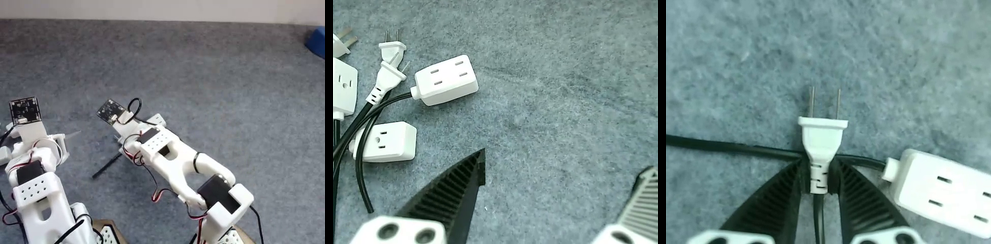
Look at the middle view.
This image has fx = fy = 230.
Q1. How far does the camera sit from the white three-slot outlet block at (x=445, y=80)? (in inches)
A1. 7.3 in

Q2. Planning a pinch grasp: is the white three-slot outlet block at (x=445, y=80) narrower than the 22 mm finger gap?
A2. No

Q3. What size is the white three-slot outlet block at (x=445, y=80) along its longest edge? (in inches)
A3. 2.0 in

